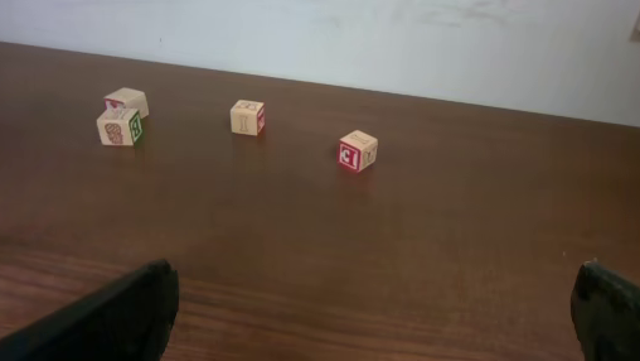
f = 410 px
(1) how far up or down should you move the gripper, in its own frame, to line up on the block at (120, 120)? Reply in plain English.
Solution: In the tool frame, the vertical correction needed to align with the block at (120, 120) is 0.090 metres down.
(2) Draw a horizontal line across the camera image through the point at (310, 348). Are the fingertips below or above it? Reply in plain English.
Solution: The fingertips appear above the point at (310, 348) in the camera image.
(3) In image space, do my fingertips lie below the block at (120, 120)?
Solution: Yes.
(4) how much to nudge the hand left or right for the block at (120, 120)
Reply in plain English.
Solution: Seen from the wrist camera, the block at (120, 120) is offset from the fingertips by 0.261 metres to the left.
